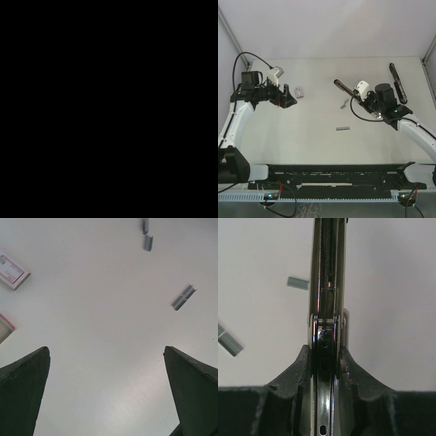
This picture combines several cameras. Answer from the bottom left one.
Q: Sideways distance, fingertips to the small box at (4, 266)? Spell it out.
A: left six inches
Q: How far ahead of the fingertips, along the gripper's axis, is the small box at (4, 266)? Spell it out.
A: eight inches
